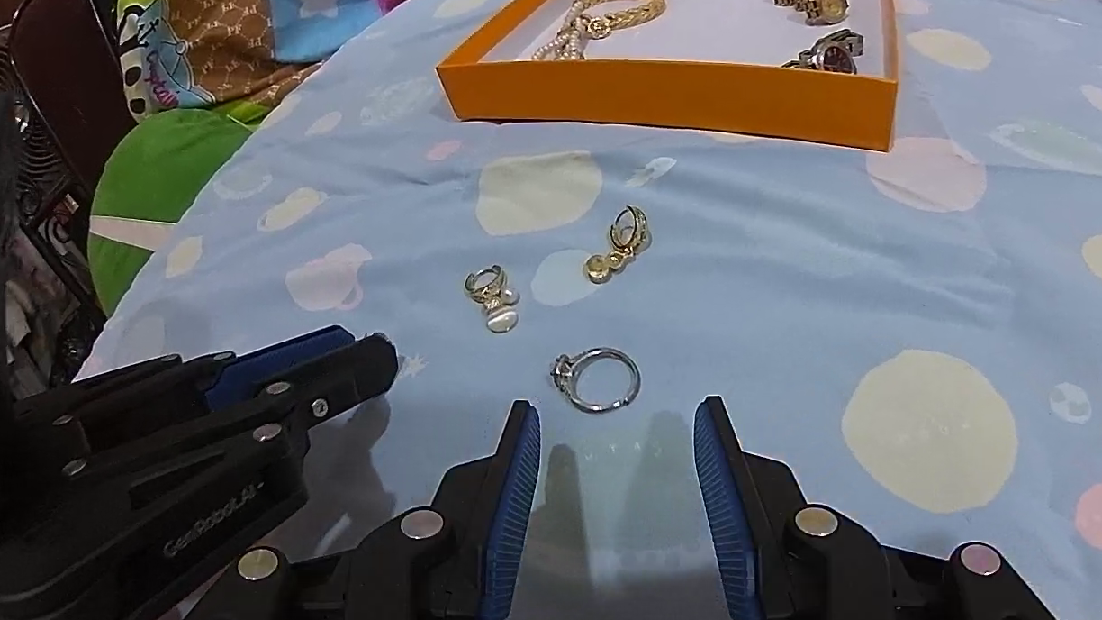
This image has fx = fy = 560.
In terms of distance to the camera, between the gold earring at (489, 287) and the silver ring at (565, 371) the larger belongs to the gold earring.
